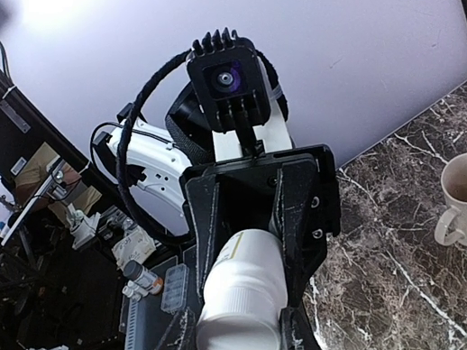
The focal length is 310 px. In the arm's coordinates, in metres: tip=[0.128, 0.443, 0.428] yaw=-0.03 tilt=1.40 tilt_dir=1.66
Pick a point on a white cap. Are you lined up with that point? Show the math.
White cap: pixel (238, 326)
Spot straight below the gripper: (238, 322)
Offset right in the picture ≈ 0.006 m
Offset up in the picture ≈ -0.006 m
Picture right, in the arm's axes = (cos(yaw), sin(yaw)) = (cos(-0.03), sin(-0.03)) = (1.000, -0.030)
Picture up, in the arm's axes = (-sin(yaw), cos(yaw)) = (0.030, 1.000)
Move = offset right × picture right + offset up × picture up = 0.006 × (1.000, -0.030) + (-0.006) × (0.030, 1.000) = (0.006, -0.006) m
New position = tip + move = (0.128, 0.443) + (0.006, -0.006) = (0.134, 0.437) m
Distance to move = √(0.006² + (-0.006)²) = 0.008 m
Lined up (within 0.02 m)? 0.008 < 0.02, so yes
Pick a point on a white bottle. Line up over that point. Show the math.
White bottle: pixel (246, 290)
Spot straight below the gripper: (238, 322)
Offset right in the picture ≈ 0.009 m
Offset up in the picture ≈ 0.007 m
Picture right, in the arm's axes = (cos(yaw), sin(yaw)) = (cos(-0.03), sin(-0.03)) = (1.000, -0.030)
Picture up, in the arm's axes = (-sin(yaw), cos(yaw)) = (0.030, 1.000)
Move = offset right × picture right + offset up × picture up = 0.009 × (1.000, -0.030) + 0.007 × (0.030, 1.000) = (0.009, 0.007) m
New position = tip + move = (0.128, 0.443) + (0.009, 0.007) = (0.137, 0.450) m
Distance to move = √(0.009² + 0.007²) = 0.011 m
Lined up before moving (within 0.02 m)? 0.011 < 0.02, so yes
